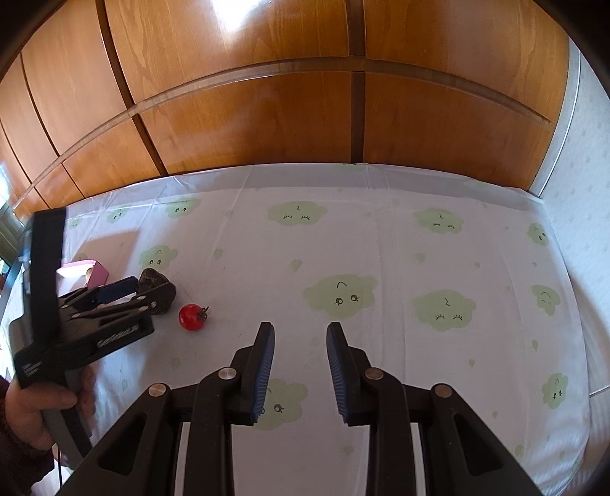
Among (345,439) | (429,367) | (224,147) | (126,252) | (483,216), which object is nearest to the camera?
(345,439)

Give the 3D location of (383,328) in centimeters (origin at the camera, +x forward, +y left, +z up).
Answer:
(19.2, -7.3, -5.5)

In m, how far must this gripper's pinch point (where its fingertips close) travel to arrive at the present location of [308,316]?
0.08

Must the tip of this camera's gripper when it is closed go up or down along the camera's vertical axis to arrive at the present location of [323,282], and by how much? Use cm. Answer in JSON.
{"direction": "up", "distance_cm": 2.0}

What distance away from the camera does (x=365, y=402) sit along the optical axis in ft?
0.22

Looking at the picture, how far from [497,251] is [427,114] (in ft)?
0.70

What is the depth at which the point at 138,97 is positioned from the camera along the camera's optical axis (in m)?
0.25

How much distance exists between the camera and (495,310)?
0.18 metres

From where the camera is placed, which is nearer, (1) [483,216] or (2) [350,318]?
(2) [350,318]

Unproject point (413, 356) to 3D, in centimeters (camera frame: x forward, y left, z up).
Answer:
(17.4, -9.8, -7.8)

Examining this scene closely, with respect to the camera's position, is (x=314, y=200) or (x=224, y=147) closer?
(x=314, y=200)

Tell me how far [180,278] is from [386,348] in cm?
22.6

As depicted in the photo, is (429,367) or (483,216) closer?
(429,367)

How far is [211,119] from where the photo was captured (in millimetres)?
304

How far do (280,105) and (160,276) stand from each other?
0.917 ft

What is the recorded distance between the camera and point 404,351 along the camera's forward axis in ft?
0.58

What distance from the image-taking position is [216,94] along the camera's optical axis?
0.878 feet

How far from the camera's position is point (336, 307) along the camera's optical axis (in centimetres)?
20.8

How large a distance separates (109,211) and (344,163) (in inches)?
18.09

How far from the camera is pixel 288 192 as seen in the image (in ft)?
0.99

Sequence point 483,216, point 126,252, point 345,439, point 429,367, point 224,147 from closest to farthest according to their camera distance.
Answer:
point 345,439
point 429,367
point 483,216
point 126,252
point 224,147

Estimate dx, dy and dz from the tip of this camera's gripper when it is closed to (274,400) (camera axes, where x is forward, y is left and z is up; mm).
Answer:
(38, 22, -72)

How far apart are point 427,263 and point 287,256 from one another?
15.0 cm

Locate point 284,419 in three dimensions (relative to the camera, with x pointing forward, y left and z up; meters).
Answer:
(0.157, 0.013, -0.121)

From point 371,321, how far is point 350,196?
0.17 meters

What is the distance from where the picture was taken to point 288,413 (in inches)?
6.31

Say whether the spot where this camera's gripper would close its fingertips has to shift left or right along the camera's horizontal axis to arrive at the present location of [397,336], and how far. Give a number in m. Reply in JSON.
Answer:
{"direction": "right", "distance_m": 0.084}
